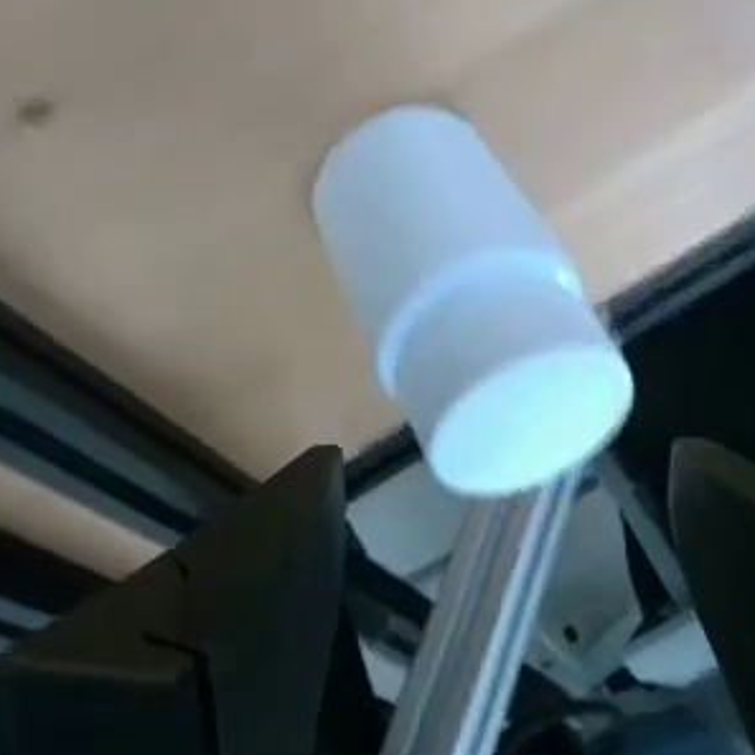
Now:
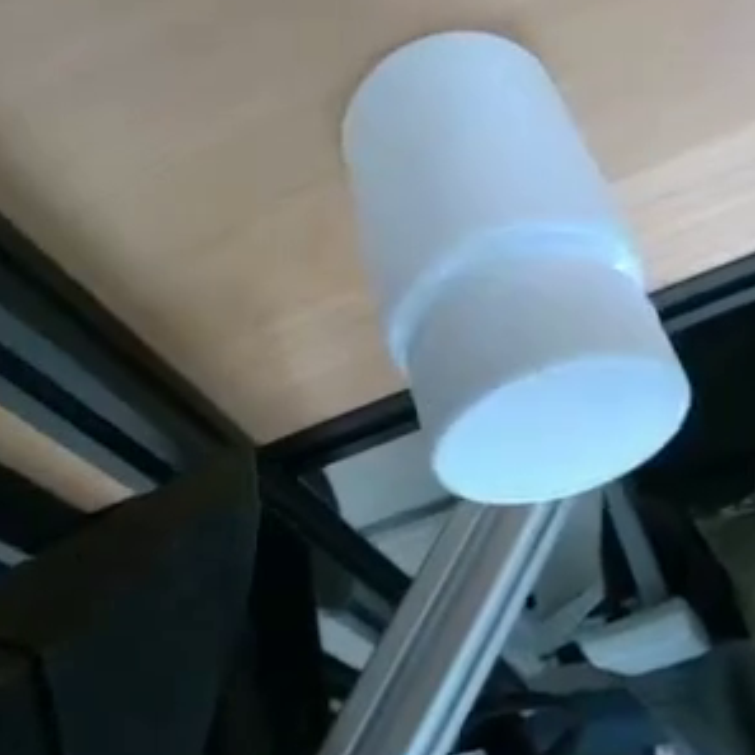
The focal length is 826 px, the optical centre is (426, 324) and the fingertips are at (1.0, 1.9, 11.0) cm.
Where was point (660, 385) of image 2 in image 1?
[603, 369]
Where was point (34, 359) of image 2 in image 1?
[76, 443]
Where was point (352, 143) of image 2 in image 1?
[322, 218]
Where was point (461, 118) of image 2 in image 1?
[409, 181]
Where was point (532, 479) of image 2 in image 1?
[513, 466]
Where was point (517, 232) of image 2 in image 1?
[467, 266]
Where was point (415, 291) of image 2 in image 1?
[394, 325]
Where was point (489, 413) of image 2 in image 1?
[468, 411]
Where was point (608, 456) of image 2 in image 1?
[574, 439]
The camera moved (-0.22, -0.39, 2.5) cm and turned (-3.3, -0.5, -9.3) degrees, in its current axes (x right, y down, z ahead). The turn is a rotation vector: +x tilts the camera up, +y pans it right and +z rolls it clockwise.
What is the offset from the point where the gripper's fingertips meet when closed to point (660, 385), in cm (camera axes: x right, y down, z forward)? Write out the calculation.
Match in image 1: (603, 369)
Lens distortion: small
With the camera's turn undone = (603, 369) rotated by (3.3, 0.5, 9.3) degrees = (604, 350)
Shift in x = 604 − 660 = -56 px
Pixels from centre = 604 − 426 = 178 px
Depth = (focal length × move right − pixels from centre × move ahead) ÷ shift = (826 × (-0.22) − 178 × 2.5) ÷ (-56) = (-181.72 − 445) ÷ (-56) = -626.72 ÷ (-56) = 11.2 cm
Right of the camera = (x − centre x) × depth ÷ focal length = (660 − 426) × 11.2 ÷ 826 = 3.2 cm
Down from the camera = (y − centre y) × depth ÷ focal length = (385 − 324) × 11.2 ÷ 826 = 0.8 cm
Offset = (right, down, depth) − fingertips = (3.2, 0.8, 11.2) − (1.0, 1.9, 11.0) = (2.2, -1.1, 0.2) cm
Is that point where the fingertips would close? maybe
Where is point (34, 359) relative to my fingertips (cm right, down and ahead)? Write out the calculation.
Match in image 1: (76, 443)
Lens distortion: small
With the camera's turn undone = (76, 443) rotated by (3.3, 0.5, 9.3) degrees = (75, 338)
Shift in x = 75 − 34 = 41 px
Pixels from centre = 75 − 426 = -351 px
Depth = (focal length × move right − pixels from centre × move ahead) ÷ shift = (826 × (-0.22) − (-351) × 2.5) ÷ 41 = (-181.72 − (-877.5)) ÷ 41 = 695.78 ÷ 41 = 17.0 cm
Right of the camera = (x − centre x) × depth ÷ focal length = (34 − 426) × 17.0 ÷ 826 = -8.1 cm
Down from the camera = (y − centre y) × depth ÷ focal length = (359 − 324) × 17.0 ÷ 826 = 0.7 cm
Offset = (right, down, depth) − fingertips = (-8.1, 0.7, 17.0) − (1.0, 1.9, 11.0) = (-9.1, -1.2, 6.0) cm
Is that point where the fingertips would close? no
